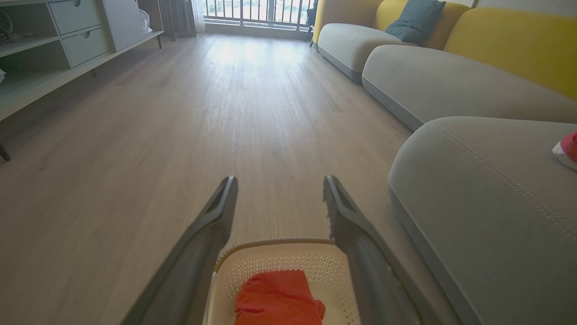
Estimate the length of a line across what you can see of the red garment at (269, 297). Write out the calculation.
Actual size ~ 16.0 cm
Endpoints: (236, 297), (313, 297)
Size in pixels = 313 - 236 = 77 px
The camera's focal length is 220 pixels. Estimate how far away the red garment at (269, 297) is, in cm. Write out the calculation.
Distance = focal length * actual size / size in pixels = 220 * 16.0 / 77 = 45.7 cm
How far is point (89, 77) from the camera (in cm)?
135.1
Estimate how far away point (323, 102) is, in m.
1.41
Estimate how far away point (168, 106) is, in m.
1.14
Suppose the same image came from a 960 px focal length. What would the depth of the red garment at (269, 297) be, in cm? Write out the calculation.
Distance = focal length * actual size / size in pixels = 960 * 16.0 / 77 = 199.5 cm
